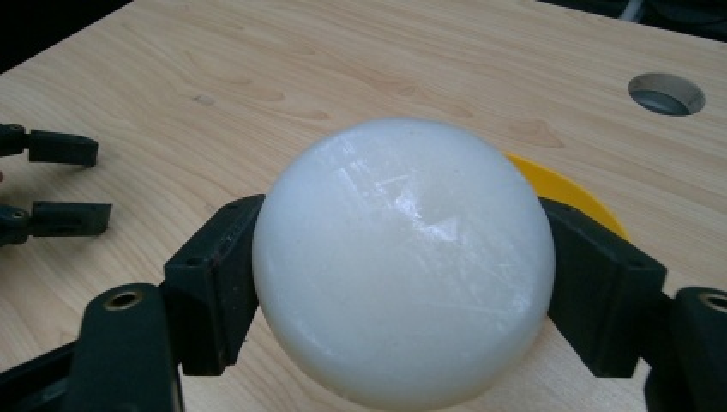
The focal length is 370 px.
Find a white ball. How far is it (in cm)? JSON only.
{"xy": [405, 261], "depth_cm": 7.1}
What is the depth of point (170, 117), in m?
0.318
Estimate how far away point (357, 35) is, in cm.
35.9
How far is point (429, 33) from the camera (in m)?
0.350
